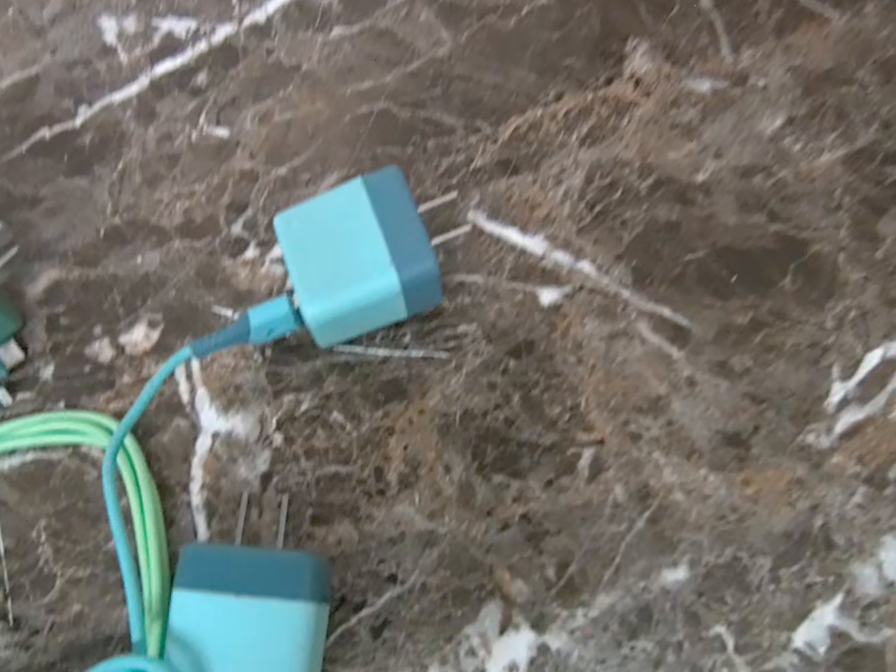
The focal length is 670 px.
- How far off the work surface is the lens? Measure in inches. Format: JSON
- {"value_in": 8.2}
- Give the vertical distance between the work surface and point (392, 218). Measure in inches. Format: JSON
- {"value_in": 1.0}
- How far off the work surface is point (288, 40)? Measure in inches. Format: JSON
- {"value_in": 0.0}
